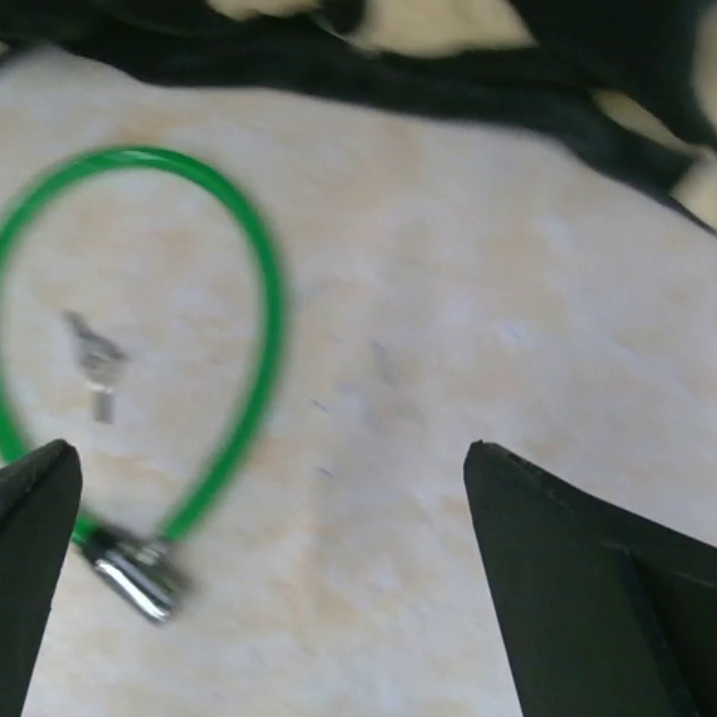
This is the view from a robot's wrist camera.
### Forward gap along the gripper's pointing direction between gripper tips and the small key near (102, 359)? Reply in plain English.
Along the gripper's pointing direction, the small key near (102, 359) lies ahead of the fingertips by 15.2 centimeters.

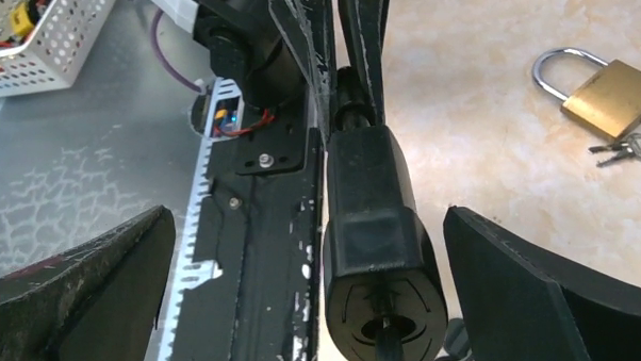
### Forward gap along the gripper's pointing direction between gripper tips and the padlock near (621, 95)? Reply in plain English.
Along the gripper's pointing direction, the padlock near (621, 95) lies ahead of the fingertips by 18.8 centimeters.

